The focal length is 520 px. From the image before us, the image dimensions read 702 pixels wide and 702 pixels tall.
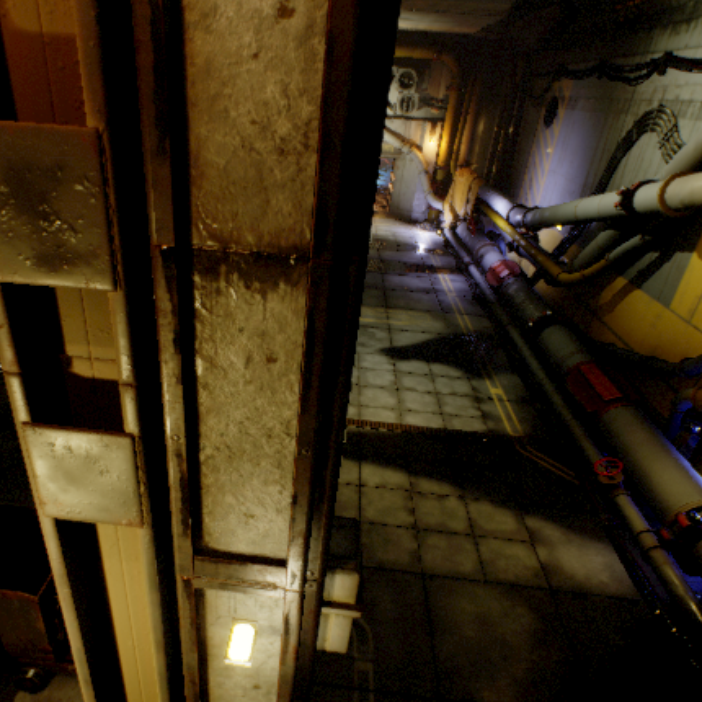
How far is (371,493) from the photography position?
7409 mm

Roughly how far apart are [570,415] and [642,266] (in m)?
3.62

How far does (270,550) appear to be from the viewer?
2232mm

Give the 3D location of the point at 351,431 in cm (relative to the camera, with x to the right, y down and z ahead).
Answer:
(-2, 139, 877)

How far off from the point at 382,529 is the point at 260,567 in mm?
4865

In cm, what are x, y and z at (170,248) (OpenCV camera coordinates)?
(-57, -31, 160)

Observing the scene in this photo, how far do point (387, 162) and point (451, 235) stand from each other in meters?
24.3

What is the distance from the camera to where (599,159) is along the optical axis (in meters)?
13.4

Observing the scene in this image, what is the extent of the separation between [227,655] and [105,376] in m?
1.43

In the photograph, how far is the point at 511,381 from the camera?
11.2m

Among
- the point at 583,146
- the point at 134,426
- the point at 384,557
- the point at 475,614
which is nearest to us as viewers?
the point at 134,426

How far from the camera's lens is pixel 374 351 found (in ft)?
38.5

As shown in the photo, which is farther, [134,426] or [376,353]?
[376,353]

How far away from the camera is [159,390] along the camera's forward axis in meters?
1.90

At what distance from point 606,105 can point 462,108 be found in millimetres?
10842

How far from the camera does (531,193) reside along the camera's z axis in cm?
1786

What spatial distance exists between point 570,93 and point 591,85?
1362 mm

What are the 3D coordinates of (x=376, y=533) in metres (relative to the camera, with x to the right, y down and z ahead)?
(0.31, 2.39, 6.72)

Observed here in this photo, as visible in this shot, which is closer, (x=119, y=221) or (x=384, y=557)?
(x=119, y=221)

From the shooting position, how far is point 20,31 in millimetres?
1489

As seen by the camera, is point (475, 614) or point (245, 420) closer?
point (245, 420)

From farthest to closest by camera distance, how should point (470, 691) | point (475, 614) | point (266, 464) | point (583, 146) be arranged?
1. point (583, 146)
2. point (475, 614)
3. point (470, 691)
4. point (266, 464)

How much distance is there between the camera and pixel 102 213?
1522 millimetres
